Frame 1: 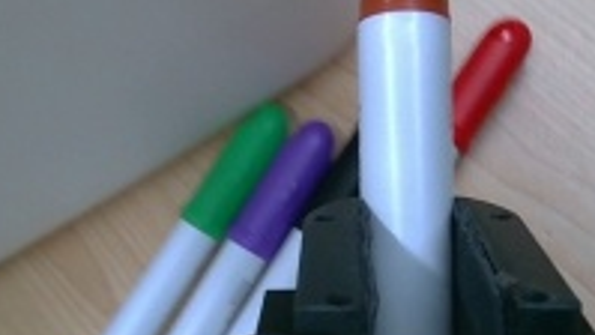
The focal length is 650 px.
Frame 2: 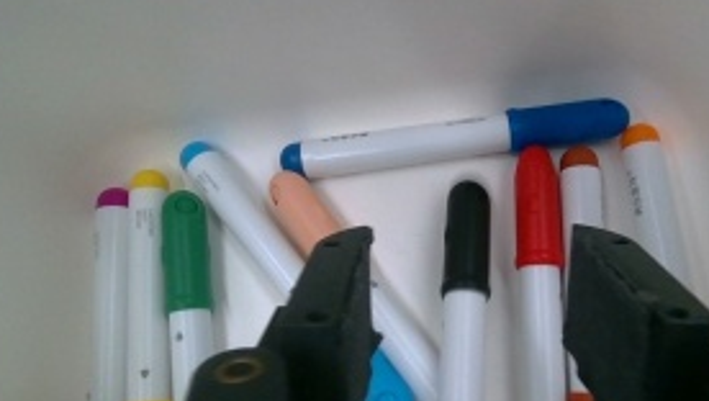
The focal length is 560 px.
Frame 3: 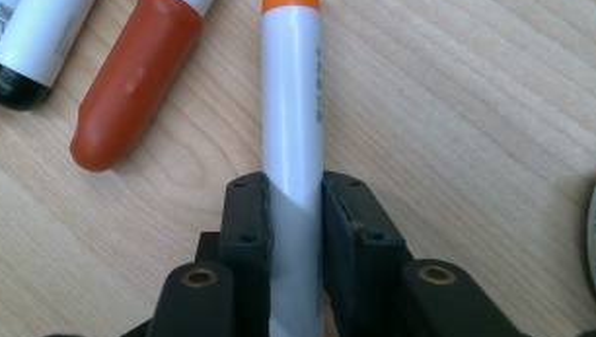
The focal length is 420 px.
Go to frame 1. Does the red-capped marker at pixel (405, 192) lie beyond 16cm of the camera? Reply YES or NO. NO.
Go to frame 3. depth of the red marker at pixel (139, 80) About 9.8cm.
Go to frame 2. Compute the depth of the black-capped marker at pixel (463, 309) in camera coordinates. About 17.8cm.
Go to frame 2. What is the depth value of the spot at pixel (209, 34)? About 18.3cm.
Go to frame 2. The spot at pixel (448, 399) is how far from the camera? About 16.8cm.
